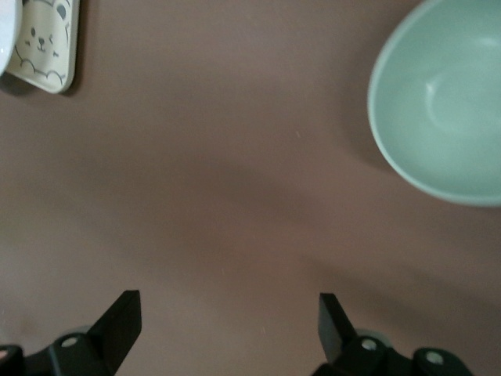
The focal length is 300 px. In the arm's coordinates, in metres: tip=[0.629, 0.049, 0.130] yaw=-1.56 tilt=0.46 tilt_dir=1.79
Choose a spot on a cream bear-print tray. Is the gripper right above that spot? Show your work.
Cream bear-print tray: at (42, 60)
Spot straight below the gripper: (301, 226)
Offset right in the picture ≈ -0.340 m
Offset up in the picture ≈ 0.178 m
Picture right, in the arm's axes = (cos(yaw), sin(yaw)) = (cos(-1.56), sin(-1.56)) = (0.011, -1.000)
Picture up, in the arm's axes = (-sin(yaw), cos(yaw)) = (1.000, 0.011)
Move = offset right · picture right + offset up · picture up = -0.340 · (0.011, -1.000) + 0.178 · (1.000, 0.011) = (0.174, 0.342) m
New position = tip + move = (0.629, 0.049) + (0.174, 0.342) = (0.803, 0.391) m
Length of the move = √(0.174² + 0.342²) = 0.384 m
Lined up (within 0.02 m)? 0.384 ≥ 0.02, so no
